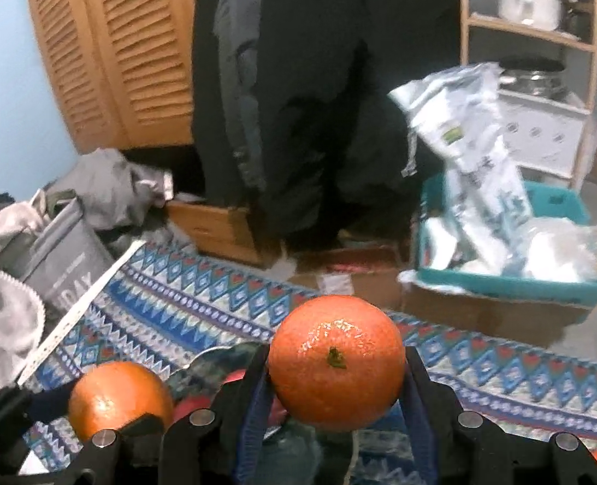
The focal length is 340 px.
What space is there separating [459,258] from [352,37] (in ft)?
1.347

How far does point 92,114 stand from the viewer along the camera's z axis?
0.883 metres

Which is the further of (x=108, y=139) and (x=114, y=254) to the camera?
(x=108, y=139)

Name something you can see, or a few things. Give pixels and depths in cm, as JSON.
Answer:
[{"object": "grey bag", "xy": [66, 257], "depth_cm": 57.9}, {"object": "teal crate", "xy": [509, 284], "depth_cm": 43.5}]

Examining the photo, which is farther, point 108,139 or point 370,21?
point 108,139

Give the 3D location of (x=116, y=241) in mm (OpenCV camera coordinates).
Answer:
(-521, -14, 862)

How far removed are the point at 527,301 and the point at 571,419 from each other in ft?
0.762

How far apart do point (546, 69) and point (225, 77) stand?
0.699 meters

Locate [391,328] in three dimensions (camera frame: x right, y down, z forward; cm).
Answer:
(2.6, 2.4, 9.0)

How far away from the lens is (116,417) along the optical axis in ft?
0.433

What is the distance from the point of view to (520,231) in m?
0.468

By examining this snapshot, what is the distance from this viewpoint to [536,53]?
644 mm

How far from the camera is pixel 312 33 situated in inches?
17.56

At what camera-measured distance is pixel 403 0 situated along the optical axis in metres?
0.449

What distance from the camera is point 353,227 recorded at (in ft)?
3.003

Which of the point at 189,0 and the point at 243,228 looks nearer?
the point at 189,0

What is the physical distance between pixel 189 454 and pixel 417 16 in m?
0.654

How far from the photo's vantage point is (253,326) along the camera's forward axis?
44.3 centimetres
